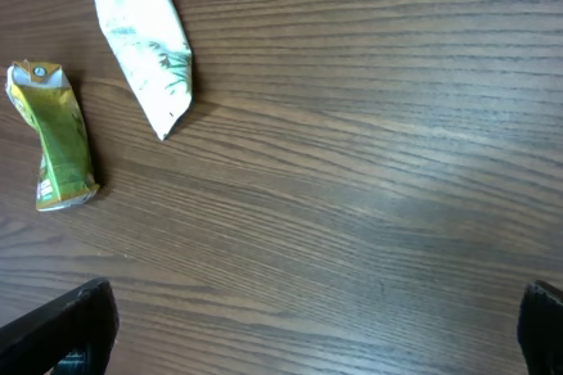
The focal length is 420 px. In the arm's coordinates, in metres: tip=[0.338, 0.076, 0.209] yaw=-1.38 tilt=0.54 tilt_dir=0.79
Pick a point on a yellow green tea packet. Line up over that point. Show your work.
Yellow green tea packet: at (40, 93)
Where the gripper would land: (412, 201)
Offset right in the picture ≈ -0.322 m
Offset up in the picture ≈ 0.087 m
Picture right, in the arm's axes = (cos(yaw), sin(yaw)) = (cos(-1.38), sin(-1.38)) = (0.190, -0.982)
Picture up, in the arm's axes = (-sin(yaw), cos(yaw)) = (0.982, 0.190)
Move = offset right · picture right + offset up · picture up = -0.322 · (0.190, -0.982) + 0.087 · (0.982, 0.190) = (0.024, 0.333) m
Goal = tip + move = (0.338, 0.076) + (0.024, 0.333) = (0.362, 0.409) m
Length of the move = √(0.024² + 0.333²) = 0.334 m
Lined up before moving (within 0.02 m)? 0.334 ≥ 0.02, so no
